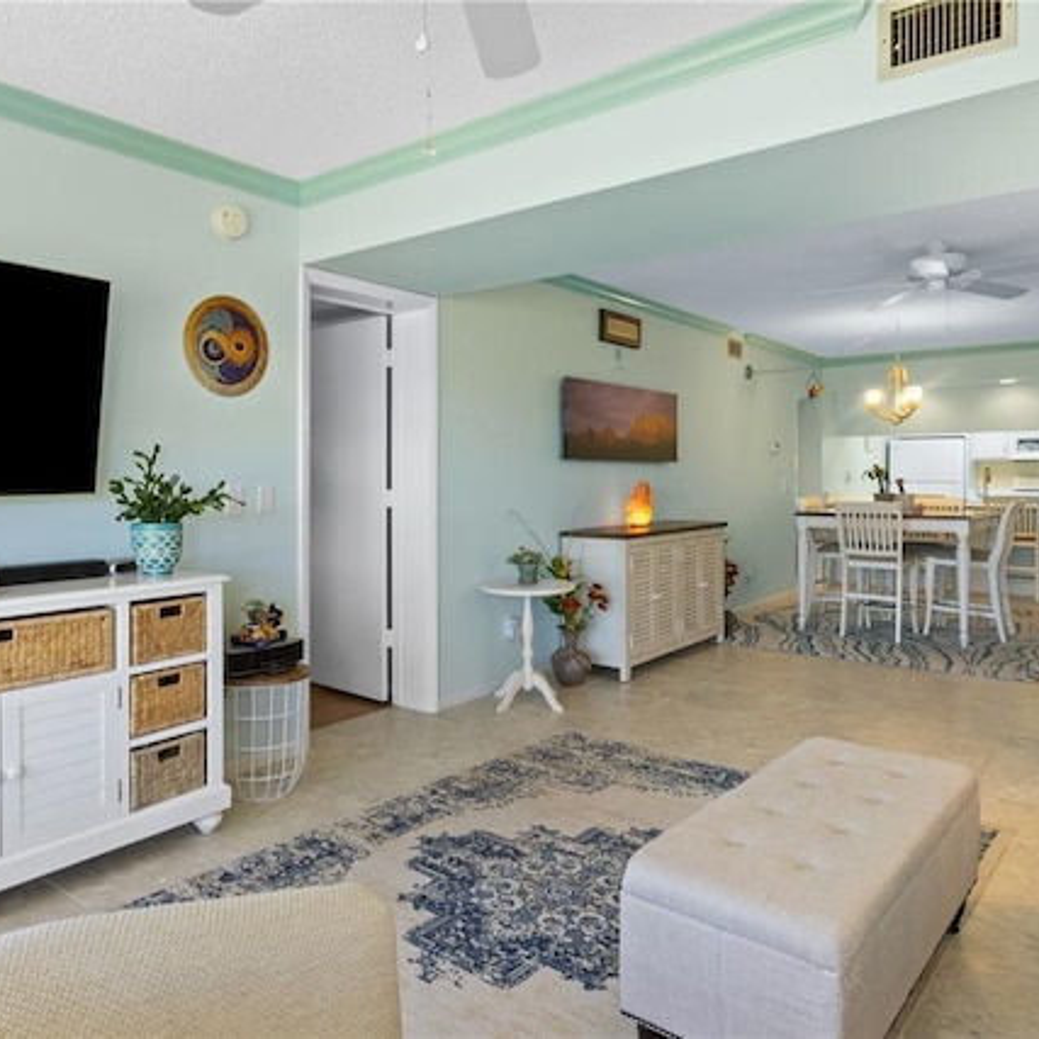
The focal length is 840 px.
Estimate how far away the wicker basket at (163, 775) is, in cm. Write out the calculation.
Edge pixels: (129, 782), (207, 759)
True size ≈ 26.3 cm
Size in pixels = sqrt((207 - 129)^2 + (782 - 759)^2) = 81 px
Depth = focal length * true size / size in pixels = 840 * 26.3 / 81 = 272.7 cm
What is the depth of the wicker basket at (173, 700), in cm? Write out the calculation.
Edge pixels: (128, 698), (207, 698)
True size ≈ 25.2 cm
Size in pixels = 207 - 128 = 79 px
Depth = focal length * true size / size in pixels = 840 * 25.2 / 79 = 267.9 cm
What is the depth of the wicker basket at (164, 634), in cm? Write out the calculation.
Edge pixels: (129, 630), (208, 630)
True size ≈ 25.2 cm
Size in pixels = 208 - 129 = 79 px
Depth = focal length * true size / size in pixels = 840 * 25.2 / 79 = 267.9 cm
